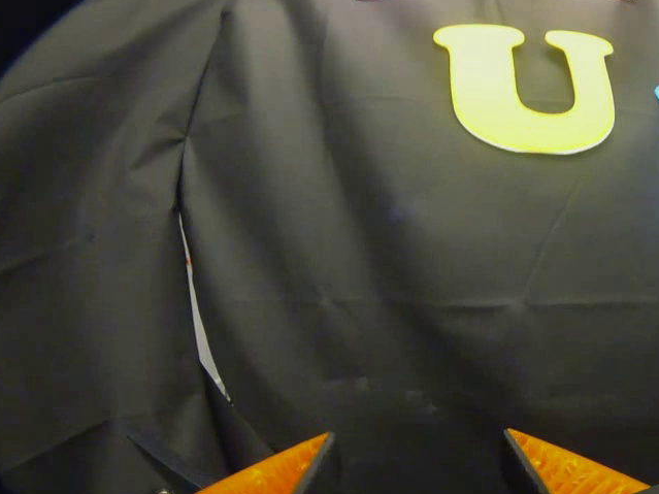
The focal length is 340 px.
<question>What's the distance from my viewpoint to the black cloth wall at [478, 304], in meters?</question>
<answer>0.472 m.</answer>
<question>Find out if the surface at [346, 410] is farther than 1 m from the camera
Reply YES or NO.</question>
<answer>NO.</answer>
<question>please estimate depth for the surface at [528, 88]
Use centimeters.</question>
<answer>43.9 cm.</answer>
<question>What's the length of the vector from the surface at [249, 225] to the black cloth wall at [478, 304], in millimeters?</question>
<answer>398 mm.</answer>
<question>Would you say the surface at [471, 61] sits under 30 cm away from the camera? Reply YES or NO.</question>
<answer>NO.</answer>
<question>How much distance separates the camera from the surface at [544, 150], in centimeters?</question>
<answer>43.3 cm.</answer>
